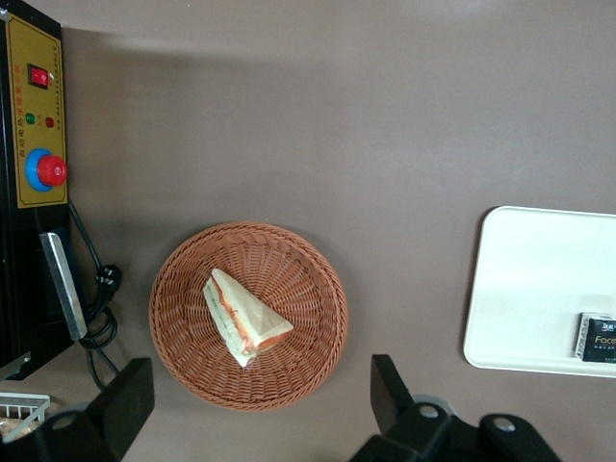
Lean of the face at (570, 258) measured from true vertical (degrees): 90
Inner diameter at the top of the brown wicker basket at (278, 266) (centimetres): 27.3
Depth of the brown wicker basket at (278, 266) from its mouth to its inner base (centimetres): 3.9
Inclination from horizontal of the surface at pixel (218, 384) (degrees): 49
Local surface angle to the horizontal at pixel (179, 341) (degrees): 55
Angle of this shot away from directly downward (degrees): 8
